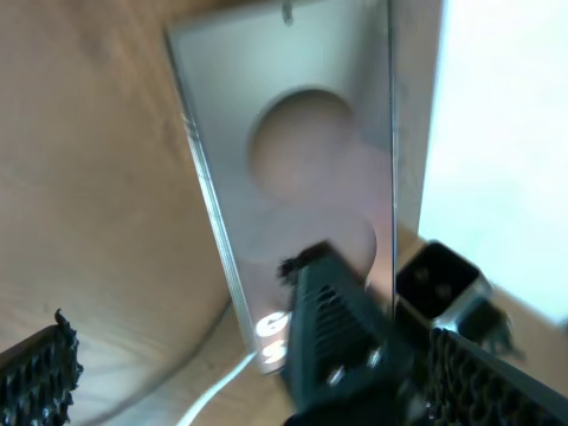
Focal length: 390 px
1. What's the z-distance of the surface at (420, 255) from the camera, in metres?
0.249
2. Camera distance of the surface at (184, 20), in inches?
9.1
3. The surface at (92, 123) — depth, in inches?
9.0
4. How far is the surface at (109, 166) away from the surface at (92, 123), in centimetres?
3.4
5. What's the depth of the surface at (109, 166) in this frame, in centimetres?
25.2
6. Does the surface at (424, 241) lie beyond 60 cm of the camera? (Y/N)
Y.
